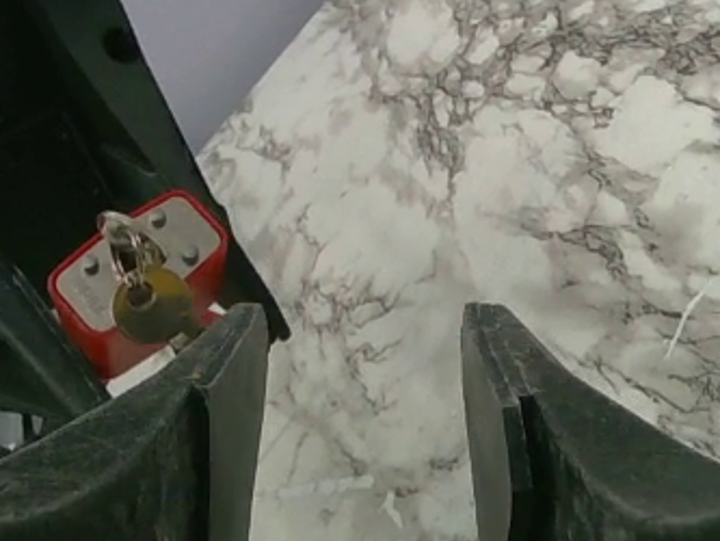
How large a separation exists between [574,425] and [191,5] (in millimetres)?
701

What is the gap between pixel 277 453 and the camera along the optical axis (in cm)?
41.4

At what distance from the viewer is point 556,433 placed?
0.086m

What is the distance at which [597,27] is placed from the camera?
0.404 metres

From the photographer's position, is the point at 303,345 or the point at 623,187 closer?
the point at 623,187

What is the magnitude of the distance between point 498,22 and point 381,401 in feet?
0.777

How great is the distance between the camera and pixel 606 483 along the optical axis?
7.0 cm

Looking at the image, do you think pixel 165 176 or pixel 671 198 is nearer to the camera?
pixel 165 176

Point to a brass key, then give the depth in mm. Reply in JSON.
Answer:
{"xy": [152, 304], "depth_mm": 160}

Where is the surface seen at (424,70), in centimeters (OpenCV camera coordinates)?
(4.0, -12.3, 51.6)

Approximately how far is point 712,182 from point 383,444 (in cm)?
16.7

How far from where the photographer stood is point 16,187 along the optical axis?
0.738 ft

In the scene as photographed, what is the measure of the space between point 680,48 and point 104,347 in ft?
0.930

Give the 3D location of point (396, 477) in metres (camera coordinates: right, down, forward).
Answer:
(0.015, 0.081, 0.342)

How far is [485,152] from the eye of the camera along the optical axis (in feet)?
1.373

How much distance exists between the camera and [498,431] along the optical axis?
95mm

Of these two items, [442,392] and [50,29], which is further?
[442,392]

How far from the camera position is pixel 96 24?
0.204 meters
